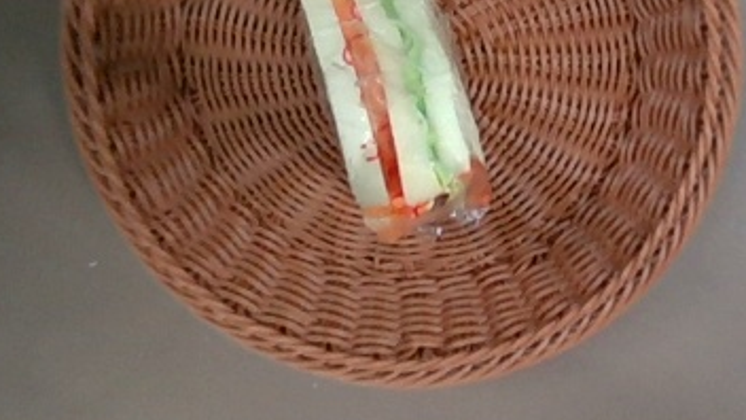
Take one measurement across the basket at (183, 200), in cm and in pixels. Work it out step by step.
Real size ~ 28.8 cm
Opposite edges: (69, 95), (736, 0)
Apparent size = sqrt((736 - 69)**2 + (95 - 0)**2) = 674 px
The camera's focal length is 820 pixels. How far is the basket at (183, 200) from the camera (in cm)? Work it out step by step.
Depth = focal length * real size / apparent size = 820 * 28.8 / 674 = 35.0 cm
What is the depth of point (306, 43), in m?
0.382
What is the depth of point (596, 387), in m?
0.451
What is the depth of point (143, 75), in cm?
37.6
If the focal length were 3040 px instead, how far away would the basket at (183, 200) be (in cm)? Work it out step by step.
Depth = focal length * real size / apparent size = 3040 * 28.8 / 674 = 129.9 cm
